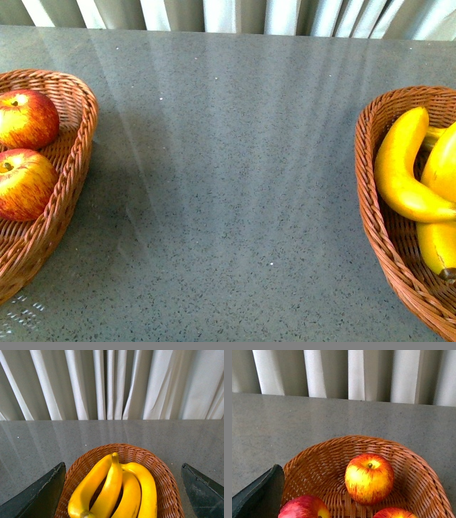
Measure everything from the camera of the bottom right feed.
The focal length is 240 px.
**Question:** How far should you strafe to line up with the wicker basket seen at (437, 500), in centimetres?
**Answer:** Right: 9.6 centimetres.

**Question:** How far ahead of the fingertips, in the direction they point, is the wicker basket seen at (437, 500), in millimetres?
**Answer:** 136 millimetres.

